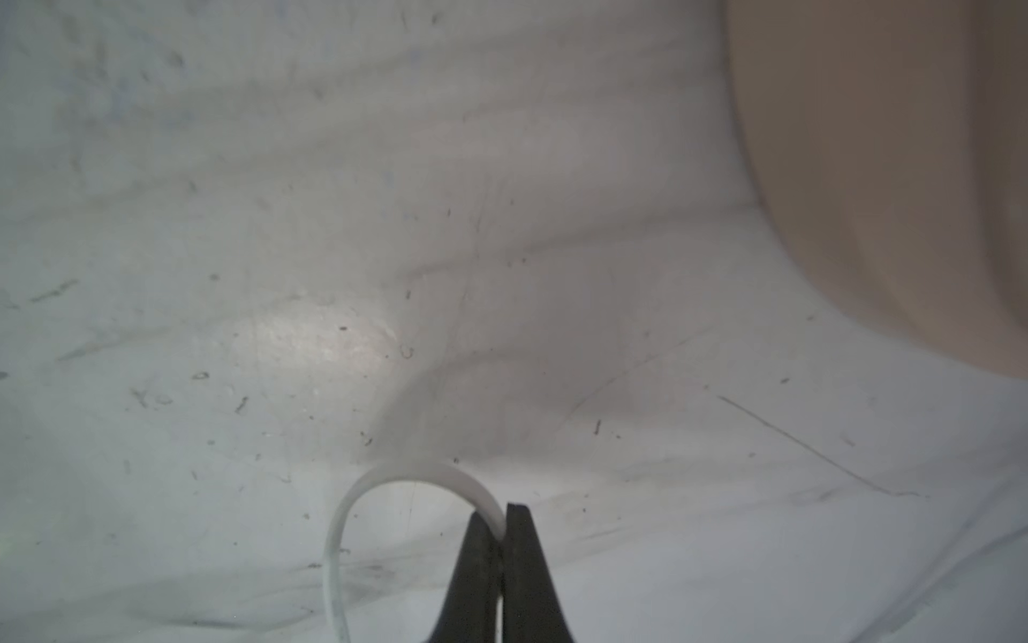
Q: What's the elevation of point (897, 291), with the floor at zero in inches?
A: Roughly 0.7 inches
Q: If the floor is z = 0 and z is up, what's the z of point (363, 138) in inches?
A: Roughly 0.0 inches
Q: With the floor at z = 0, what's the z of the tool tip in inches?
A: Roughly 0.8 inches
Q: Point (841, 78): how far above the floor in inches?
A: Roughly 0.7 inches
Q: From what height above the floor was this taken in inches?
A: Roughly 3.6 inches
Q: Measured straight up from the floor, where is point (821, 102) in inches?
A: Roughly 0.6 inches
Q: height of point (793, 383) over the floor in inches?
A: Roughly 0.0 inches
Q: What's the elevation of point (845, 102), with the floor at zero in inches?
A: Roughly 0.7 inches
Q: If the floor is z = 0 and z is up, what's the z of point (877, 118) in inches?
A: Roughly 0.7 inches
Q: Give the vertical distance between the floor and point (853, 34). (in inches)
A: Roughly 0.7 inches
